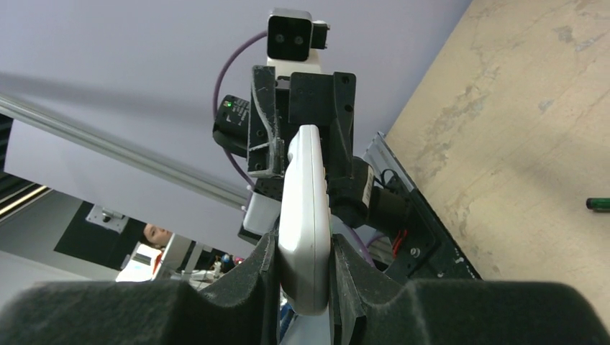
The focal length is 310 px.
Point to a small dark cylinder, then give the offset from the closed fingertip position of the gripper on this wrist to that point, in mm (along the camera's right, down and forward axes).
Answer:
[597, 203], offset (230, -5, 97)

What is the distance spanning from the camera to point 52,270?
295.7cm

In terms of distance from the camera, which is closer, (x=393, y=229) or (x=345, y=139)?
(x=345, y=139)

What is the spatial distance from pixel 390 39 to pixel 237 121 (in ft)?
1.441

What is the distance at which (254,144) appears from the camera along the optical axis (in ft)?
0.901

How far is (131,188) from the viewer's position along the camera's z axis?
887 mm

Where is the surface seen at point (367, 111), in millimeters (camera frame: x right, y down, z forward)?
(131, -151, 718)

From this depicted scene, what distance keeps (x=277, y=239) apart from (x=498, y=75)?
0.448 meters

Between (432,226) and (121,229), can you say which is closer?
(432,226)

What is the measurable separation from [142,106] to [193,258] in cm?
63.9

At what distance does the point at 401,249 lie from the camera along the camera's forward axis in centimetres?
46.0

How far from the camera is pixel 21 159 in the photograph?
87.9cm

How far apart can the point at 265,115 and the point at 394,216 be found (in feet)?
0.950

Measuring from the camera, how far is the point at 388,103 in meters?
0.706

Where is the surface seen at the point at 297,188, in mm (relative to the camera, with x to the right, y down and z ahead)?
(-6, 5, 146)

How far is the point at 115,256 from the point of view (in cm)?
111.4

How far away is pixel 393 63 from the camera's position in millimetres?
665

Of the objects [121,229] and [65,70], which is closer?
[65,70]
